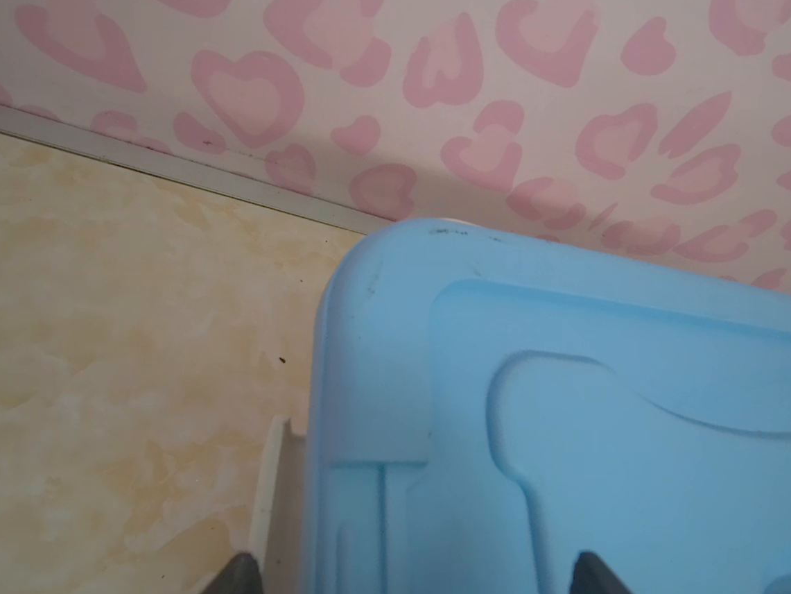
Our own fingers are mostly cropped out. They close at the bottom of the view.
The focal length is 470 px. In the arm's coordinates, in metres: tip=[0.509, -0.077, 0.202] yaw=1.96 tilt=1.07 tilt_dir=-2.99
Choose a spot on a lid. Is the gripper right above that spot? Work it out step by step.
Lid: at (561, 402)
Going straight down, the gripper lands at: (388, 585)
Error right in the picture: about 0.057 m
Error up in the picture: about 0.048 m
Picture right, in the arm's axes = (cos(yaw), sin(yaw)) = (cos(1.96), sin(1.96)) = (-0.379, 0.925)
Picture up, in the arm's axes = (-sin(yaw), cos(yaw)) = (-0.925, -0.379)
Move = error right * picture right + error up * picture up = 0.057 * (-0.379, 0.925) + 0.048 * (-0.925, -0.379) = (-0.066, 0.035) m
Goal = tip + move = (0.509, -0.077) + (-0.066, 0.035) = (0.443, -0.042) m
Distance to move = sqrt((-0.066)^2 + 0.035^2) = 0.075 m
Lined up (within 0.02 m)? 0.075 >= 0.02, so no
